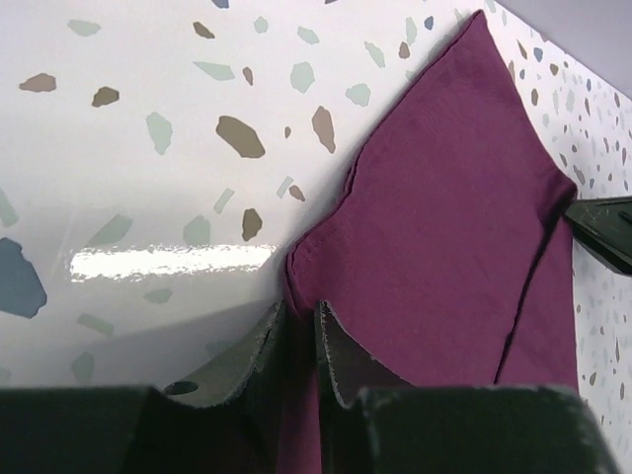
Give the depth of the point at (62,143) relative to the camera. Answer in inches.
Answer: 4.4 in
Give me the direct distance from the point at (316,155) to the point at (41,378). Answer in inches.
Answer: 4.8 in
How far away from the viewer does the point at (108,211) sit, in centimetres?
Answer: 11.7 cm
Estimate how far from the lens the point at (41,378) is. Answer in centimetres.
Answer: 10.4 cm
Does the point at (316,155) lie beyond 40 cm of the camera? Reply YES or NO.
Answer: NO
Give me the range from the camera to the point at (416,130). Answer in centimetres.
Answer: 20.8 cm
